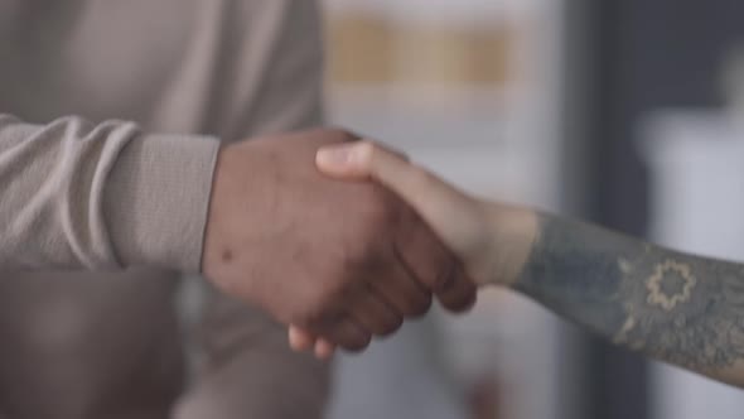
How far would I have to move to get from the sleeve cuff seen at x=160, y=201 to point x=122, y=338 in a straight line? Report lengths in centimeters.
Around 26.9 cm.

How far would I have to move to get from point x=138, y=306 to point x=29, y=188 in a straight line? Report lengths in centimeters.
Around 27.3 cm.

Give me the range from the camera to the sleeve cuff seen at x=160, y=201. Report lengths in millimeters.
Around 1271 mm.

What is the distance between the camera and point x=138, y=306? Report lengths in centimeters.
Around 151.2 cm.

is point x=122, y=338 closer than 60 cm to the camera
No.

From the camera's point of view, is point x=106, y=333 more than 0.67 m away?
Yes.

